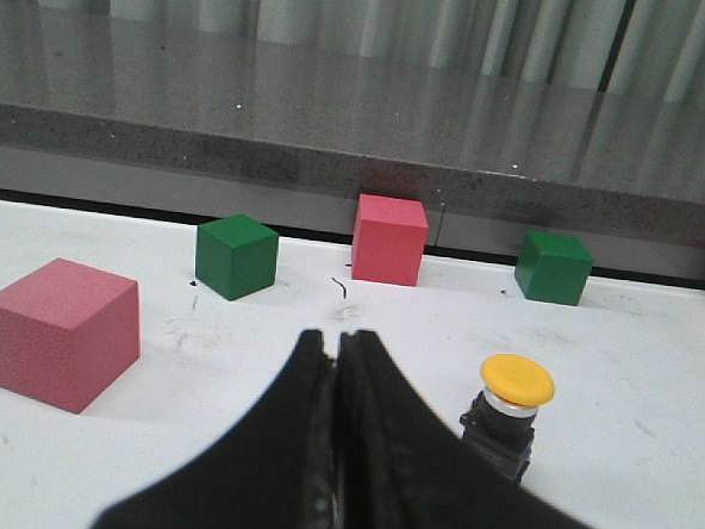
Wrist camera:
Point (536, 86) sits 107.5 centimeters from the camera.
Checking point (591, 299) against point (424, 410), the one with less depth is point (424, 410).
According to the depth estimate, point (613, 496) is 34.7 centimeters from the camera.
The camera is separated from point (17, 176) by 56.4 centimeters.
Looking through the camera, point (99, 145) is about 54.6 centimeters away.
